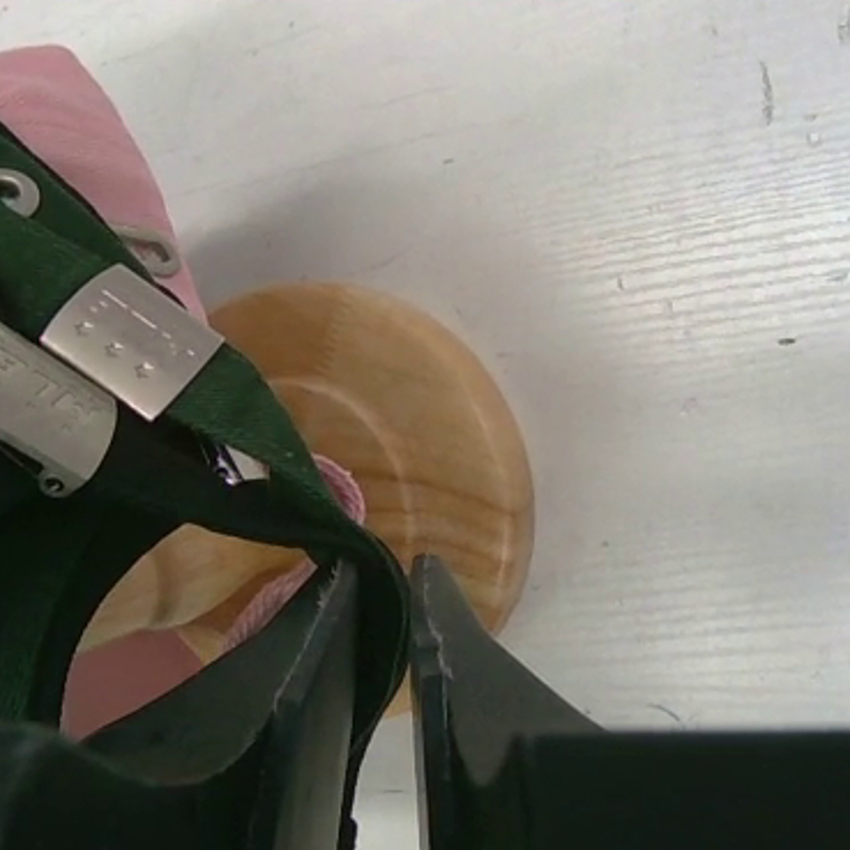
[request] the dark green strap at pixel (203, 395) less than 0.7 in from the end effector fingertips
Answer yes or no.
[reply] no
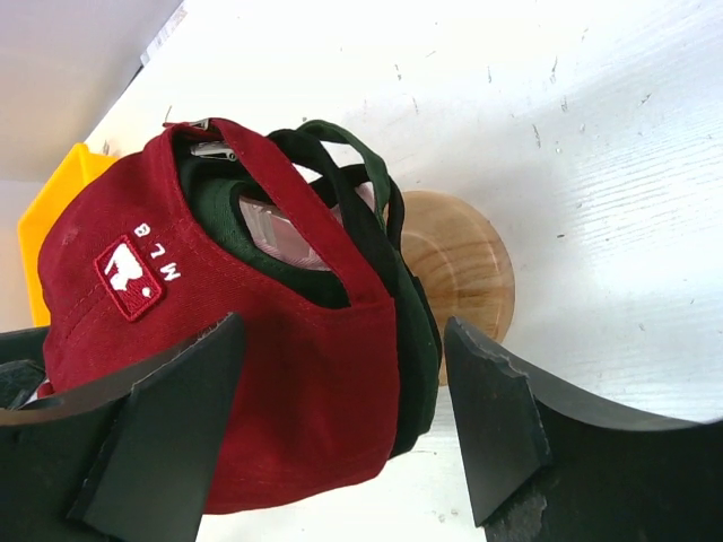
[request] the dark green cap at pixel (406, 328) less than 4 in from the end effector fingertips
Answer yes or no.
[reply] yes
